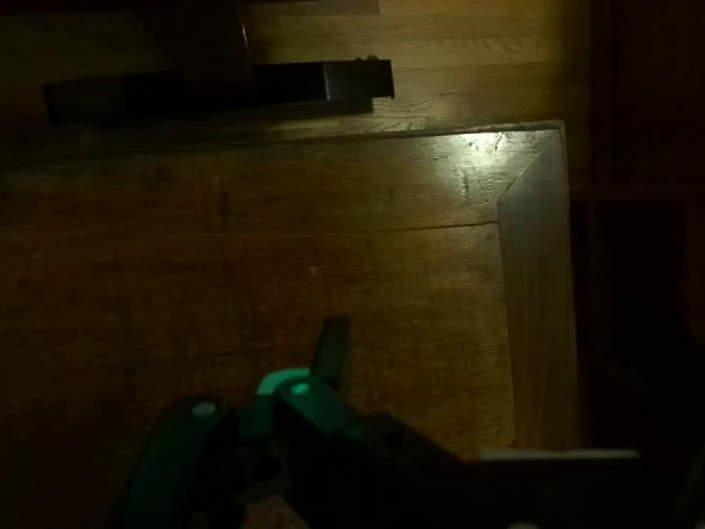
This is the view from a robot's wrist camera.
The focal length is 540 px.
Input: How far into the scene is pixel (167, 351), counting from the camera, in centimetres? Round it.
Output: About 40 cm from the camera.
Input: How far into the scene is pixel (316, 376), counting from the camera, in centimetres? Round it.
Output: About 12 cm from the camera.
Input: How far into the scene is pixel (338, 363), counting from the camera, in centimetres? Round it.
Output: About 13 cm from the camera.
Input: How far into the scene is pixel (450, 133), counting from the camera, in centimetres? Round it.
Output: About 40 cm from the camera.
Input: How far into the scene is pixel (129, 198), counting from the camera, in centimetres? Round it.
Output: About 38 cm from the camera.
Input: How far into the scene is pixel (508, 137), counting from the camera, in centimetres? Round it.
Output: About 41 cm from the camera.
